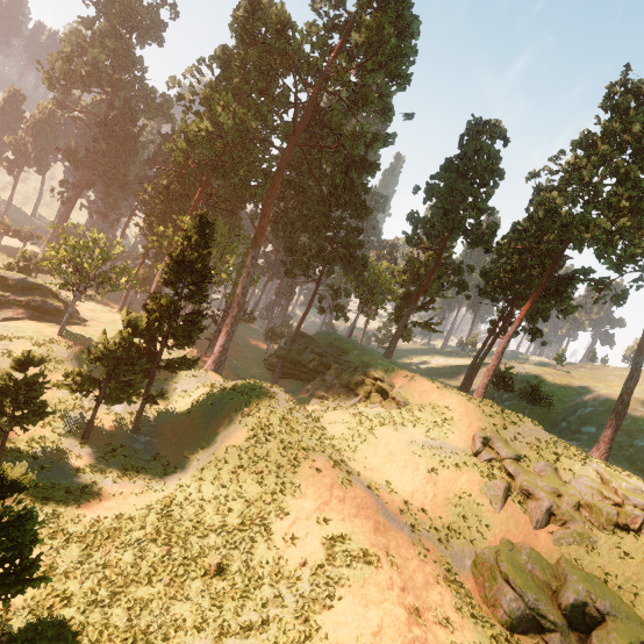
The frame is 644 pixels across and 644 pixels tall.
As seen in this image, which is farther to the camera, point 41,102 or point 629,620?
point 41,102

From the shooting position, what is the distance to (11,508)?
1044 cm

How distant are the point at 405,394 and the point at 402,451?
23.9 feet

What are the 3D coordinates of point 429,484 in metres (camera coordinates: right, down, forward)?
(7.01, 10.59, 24.36)

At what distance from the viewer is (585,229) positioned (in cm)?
3062

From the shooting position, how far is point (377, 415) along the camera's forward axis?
30083 mm

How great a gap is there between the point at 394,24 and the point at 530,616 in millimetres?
50860

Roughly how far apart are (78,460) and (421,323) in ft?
153

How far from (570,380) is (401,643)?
1935 inches

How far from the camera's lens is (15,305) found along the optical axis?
113 ft

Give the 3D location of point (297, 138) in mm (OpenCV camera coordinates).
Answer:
(-2635, -19261, 39021)

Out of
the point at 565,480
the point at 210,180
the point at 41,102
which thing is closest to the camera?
the point at 565,480

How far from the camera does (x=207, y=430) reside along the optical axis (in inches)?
1041

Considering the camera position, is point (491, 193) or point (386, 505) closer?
point (386, 505)

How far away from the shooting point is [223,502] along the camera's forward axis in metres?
19.0

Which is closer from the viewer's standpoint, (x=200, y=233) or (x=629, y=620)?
(x=629, y=620)

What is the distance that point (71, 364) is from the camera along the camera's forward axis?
102ft

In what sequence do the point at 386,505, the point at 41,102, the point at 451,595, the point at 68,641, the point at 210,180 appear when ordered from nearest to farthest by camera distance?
the point at 68,641 → the point at 451,595 → the point at 386,505 → the point at 210,180 → the point at 41,102

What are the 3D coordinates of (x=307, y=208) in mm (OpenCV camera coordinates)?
(-1751, -13614, 44664)

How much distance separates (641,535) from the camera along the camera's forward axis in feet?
65.6

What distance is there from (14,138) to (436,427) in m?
87.6

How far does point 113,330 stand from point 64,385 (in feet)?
70.6

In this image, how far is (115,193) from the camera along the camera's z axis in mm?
66426
